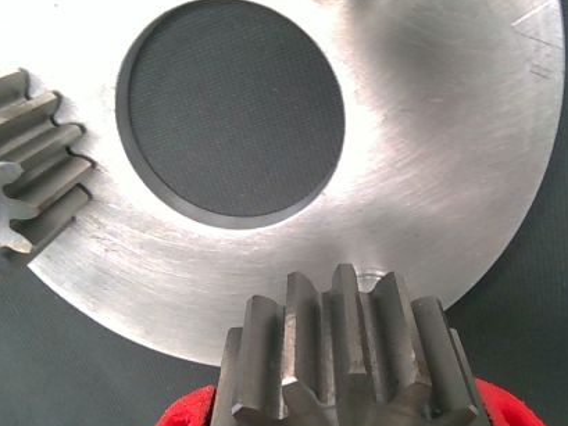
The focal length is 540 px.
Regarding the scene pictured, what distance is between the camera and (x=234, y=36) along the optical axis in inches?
4.50

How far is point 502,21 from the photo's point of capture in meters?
0.102

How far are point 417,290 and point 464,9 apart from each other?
2.42 inches

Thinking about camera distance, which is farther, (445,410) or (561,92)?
(561,92)

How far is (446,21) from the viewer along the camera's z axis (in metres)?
0.103

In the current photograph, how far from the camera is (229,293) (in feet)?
0.437

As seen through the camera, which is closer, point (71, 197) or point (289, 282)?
point (289, 282)

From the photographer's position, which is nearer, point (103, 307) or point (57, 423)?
point (103, 307)

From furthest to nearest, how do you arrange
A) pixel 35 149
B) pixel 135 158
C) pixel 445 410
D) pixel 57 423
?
pixel 57 423 → pixel 135 158 → pixel 35 149 → pixel 445 410

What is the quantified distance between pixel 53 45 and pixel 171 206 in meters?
0.041

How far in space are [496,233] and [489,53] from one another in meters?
0.039

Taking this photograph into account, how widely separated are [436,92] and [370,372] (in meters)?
0.061

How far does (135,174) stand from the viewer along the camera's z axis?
0.404 ft

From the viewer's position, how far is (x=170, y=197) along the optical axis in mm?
128

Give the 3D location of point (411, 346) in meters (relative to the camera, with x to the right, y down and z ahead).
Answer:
(0.018, 0.019, 0.075)

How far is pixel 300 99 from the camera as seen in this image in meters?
0.119

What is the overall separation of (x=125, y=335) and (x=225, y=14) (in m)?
0.084

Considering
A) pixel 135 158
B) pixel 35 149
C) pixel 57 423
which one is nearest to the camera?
pixel 35 149

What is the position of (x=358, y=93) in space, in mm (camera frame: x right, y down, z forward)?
(15, -24, 111)

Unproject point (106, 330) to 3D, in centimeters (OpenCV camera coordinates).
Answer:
(-5.1, 3.4, 15.1)

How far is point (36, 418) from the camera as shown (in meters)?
0.169

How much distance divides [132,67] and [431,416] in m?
0.093

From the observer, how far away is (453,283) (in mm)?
125
